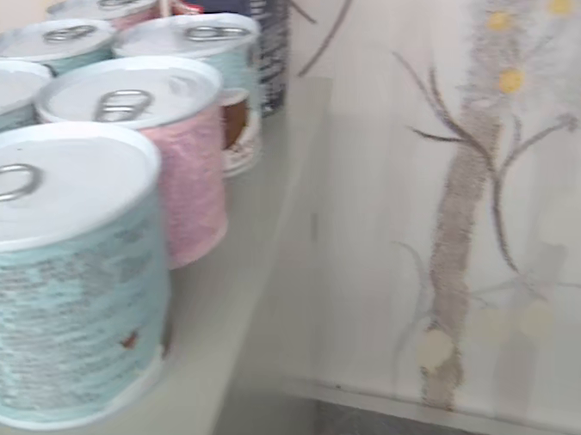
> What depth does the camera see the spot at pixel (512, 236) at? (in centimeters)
around 59.3 centimeters
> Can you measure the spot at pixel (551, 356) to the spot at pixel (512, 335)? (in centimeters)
around 3.9 centimeters
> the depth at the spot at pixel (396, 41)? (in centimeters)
around 52.7 centimeters
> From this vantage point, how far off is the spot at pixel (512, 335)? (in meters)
around 0.637 meters
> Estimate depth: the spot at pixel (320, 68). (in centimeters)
around 54.5 centimeters
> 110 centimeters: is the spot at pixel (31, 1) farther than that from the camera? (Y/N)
N
